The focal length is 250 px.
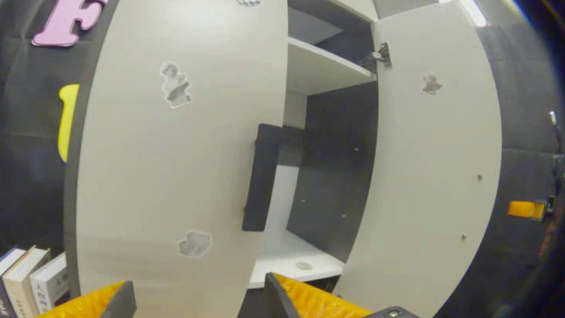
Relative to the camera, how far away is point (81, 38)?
0.595 m

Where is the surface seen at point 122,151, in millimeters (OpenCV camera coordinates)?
(-192, -10, 254)

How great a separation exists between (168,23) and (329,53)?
0.314m

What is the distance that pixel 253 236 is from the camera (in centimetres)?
36.2

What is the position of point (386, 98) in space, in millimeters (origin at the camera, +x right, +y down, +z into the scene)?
(237, -143, 499)

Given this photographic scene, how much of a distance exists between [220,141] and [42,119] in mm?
738

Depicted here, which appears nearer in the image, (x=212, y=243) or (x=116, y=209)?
(x=116, y=209)

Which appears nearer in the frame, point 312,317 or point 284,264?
point 312,317

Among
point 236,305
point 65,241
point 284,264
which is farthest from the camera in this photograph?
point 284,264

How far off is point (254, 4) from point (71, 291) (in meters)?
0.611

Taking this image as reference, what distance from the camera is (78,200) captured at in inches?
8.96

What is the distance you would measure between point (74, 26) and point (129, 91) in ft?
2.671

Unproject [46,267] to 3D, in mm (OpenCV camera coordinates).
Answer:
(-448, 270, 283)

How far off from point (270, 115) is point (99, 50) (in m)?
0.259

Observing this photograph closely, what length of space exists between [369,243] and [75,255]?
549mm

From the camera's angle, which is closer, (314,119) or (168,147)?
(168,147)

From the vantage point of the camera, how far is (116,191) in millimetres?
254

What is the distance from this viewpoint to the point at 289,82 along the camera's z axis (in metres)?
0.630

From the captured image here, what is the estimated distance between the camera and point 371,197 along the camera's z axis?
52.4 cm

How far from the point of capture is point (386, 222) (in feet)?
1.548

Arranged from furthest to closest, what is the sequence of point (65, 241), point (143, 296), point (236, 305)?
point (236, 305) > point (143, 296) > point (65, 241)

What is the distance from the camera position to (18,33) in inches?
15.92

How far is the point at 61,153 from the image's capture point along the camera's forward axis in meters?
0.579
